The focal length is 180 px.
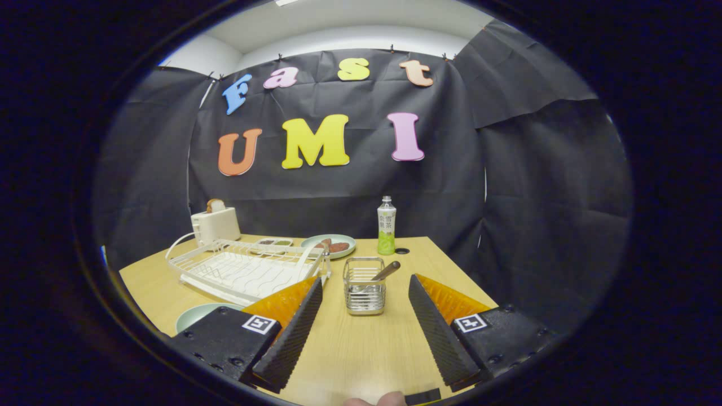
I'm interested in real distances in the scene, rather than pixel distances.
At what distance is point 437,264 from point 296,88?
3.952ft

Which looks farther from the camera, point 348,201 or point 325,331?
point 348,201

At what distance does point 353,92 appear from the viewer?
0.805m

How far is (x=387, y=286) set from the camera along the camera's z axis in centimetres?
37.6

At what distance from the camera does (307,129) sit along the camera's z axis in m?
0.830

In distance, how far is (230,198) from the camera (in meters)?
0.854

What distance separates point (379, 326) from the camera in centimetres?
24.0

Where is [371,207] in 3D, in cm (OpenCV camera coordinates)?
(2.8, -0.1, 87.3)

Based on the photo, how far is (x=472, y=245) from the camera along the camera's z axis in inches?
34.36

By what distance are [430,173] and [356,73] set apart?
0.812m

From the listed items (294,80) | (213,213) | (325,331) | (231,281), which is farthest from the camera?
(294,80)

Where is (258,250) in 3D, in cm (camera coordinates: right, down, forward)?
(-37.8, 17.2, 54.1)

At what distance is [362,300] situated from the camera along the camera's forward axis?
0.281 metres

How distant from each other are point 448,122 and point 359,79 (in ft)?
1.887

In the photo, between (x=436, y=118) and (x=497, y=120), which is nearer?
(x=497, y=120)

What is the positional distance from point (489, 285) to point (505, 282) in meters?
0.127

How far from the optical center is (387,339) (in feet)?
0.675

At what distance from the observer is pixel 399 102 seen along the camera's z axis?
813 millimetres

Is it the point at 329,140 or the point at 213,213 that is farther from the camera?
the point at 329,140

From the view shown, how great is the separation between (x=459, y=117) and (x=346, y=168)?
717mm

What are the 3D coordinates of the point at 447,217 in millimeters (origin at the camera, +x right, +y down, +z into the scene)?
(418, 62, 870)

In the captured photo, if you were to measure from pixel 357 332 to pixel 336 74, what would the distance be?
4.185 ft

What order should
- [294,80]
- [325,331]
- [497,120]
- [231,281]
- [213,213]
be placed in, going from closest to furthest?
[325,331], [231,281], [213,213], [497,120], [294,80]
